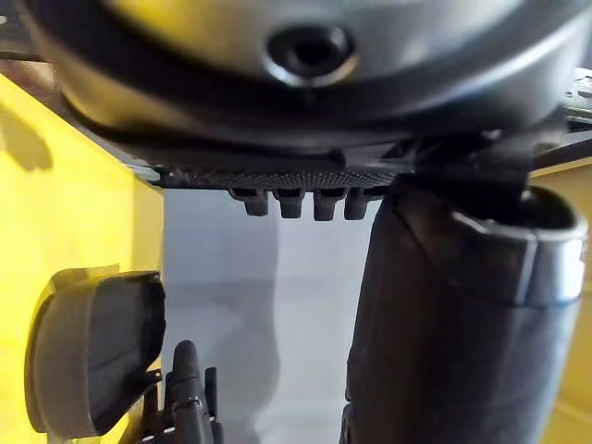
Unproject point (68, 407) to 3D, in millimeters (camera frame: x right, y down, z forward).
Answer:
(-182, 129, 205)

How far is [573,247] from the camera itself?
0.138 feet

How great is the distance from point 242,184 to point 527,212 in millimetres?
68

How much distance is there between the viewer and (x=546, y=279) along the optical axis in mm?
42

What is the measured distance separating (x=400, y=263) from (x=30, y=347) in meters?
0.30

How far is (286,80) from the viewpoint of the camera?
45 mm

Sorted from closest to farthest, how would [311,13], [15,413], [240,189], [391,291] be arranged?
[311,13] < [391,291] < [240,189] < [15,413]

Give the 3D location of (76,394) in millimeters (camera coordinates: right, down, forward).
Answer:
(-176, 120, 207)

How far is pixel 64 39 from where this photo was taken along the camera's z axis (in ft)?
0.14

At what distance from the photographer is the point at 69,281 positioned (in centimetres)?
27.2

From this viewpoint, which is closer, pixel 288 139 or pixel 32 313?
pixel 288 139

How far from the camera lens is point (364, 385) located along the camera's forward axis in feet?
0.23

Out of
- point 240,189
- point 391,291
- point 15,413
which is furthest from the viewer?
point 15,413

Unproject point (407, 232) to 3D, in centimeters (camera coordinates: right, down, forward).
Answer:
(2.1, -0.1, 5.8)

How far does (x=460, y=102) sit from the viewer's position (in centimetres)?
4.5

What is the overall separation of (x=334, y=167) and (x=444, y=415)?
55 mm

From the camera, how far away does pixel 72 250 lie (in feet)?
0.91

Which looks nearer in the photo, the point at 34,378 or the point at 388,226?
the point at 388,226

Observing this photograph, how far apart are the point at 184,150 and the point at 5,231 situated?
0.24 meters

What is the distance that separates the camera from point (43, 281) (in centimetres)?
23.4

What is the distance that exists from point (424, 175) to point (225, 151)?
0.04 meters

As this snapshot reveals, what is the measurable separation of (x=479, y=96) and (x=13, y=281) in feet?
0.98

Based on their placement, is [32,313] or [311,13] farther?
[32,313]
